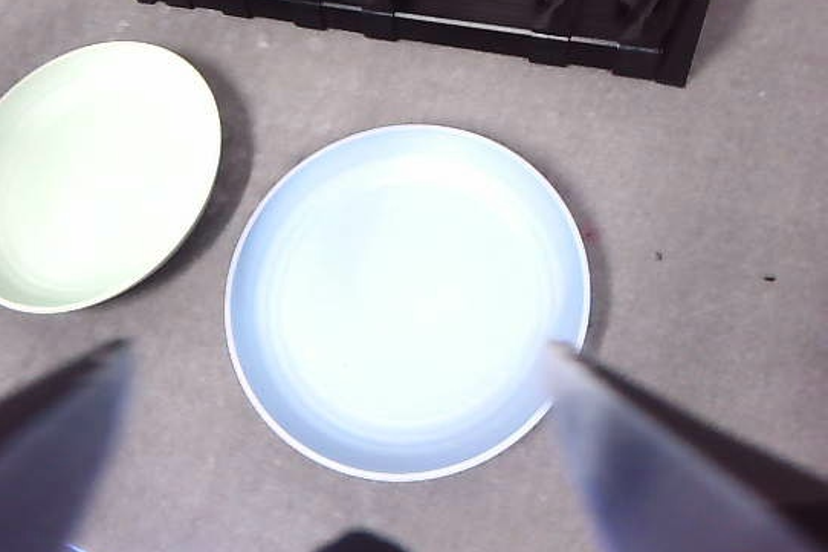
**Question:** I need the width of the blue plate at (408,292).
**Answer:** 203 mm

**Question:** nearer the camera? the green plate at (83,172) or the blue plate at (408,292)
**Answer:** the blue plate

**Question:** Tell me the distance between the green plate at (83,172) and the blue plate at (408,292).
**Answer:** 255 mm

